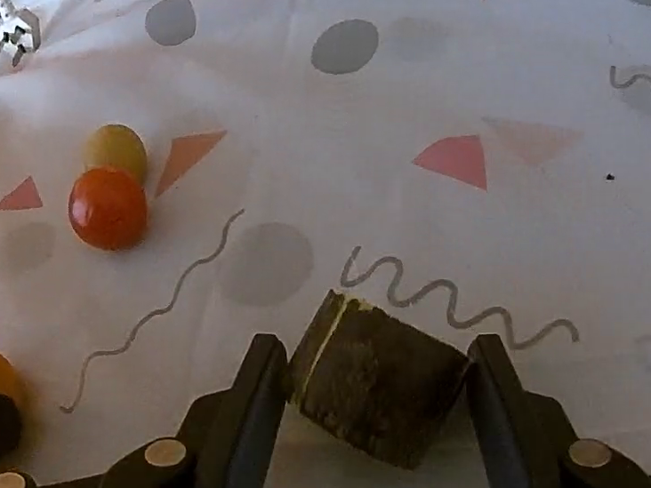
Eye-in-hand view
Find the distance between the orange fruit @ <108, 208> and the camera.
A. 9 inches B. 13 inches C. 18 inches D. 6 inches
D
